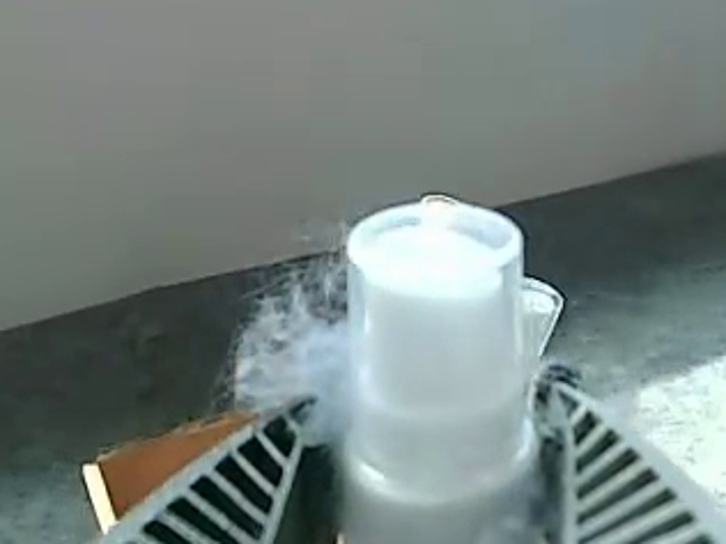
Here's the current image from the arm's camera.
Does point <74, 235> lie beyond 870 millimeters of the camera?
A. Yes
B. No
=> B.
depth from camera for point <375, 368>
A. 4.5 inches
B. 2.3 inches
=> A.
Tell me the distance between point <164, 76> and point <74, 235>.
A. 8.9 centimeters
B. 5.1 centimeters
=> A.
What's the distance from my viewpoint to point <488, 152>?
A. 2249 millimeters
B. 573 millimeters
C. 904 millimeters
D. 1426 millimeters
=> B.
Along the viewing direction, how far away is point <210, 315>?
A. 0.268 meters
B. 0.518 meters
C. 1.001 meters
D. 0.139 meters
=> B.
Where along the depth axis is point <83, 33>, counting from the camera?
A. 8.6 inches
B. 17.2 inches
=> B.
